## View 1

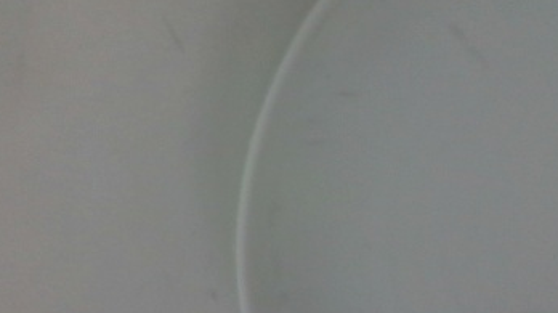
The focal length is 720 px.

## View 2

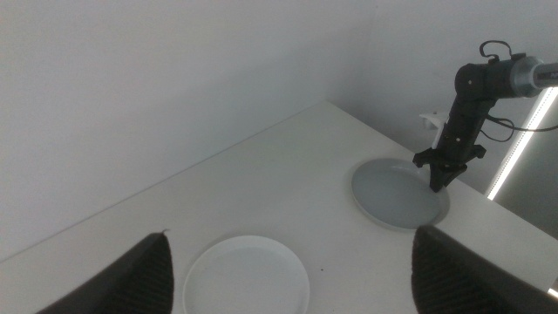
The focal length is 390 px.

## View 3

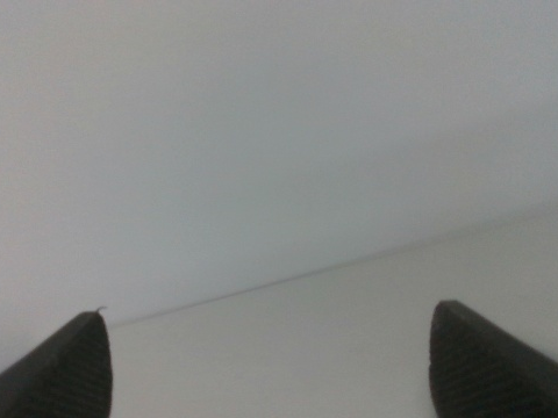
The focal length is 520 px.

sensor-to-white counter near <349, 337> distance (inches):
25.4
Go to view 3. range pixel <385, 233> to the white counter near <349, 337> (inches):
7.0
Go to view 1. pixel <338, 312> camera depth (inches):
7.3
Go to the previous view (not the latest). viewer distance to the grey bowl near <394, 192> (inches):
30.0
